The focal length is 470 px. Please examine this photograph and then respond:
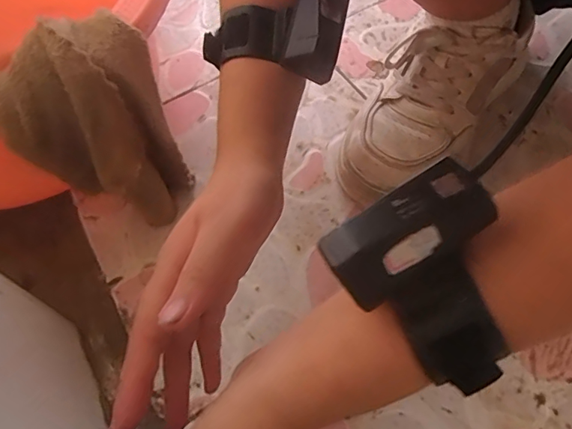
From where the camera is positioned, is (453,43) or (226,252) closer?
(226,252)

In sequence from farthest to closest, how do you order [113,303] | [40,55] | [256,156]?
[113,303]
[40,55]
[256,156]

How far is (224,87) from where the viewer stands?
306 mm

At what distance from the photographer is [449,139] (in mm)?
370

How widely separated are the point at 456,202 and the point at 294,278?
0.741 ft

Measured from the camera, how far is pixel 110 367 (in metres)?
0.378

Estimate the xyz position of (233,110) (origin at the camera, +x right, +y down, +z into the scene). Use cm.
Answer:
(-3.2, -6.5, 29.0)

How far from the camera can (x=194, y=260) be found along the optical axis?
0.791 ft

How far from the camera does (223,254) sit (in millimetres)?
245

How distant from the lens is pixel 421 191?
190 millimetres

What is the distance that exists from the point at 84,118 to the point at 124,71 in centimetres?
4.5

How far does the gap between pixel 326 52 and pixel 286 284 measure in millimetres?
196

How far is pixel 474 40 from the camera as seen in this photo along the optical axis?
35.9cm

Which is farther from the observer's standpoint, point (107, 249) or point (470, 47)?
point (107, 249)

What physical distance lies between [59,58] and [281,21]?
142 mm

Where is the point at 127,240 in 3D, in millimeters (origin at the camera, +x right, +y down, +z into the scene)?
(-138, 21, 434)

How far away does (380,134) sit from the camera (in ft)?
1.241

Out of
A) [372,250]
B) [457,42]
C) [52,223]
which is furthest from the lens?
[52,223]

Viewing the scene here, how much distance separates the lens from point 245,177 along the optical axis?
0.862 ft

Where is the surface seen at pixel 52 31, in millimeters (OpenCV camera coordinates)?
(-151, -120, 307)

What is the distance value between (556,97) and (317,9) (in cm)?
31.5

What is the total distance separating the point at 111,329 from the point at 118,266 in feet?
0.172

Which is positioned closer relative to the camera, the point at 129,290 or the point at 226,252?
the point at 226,252
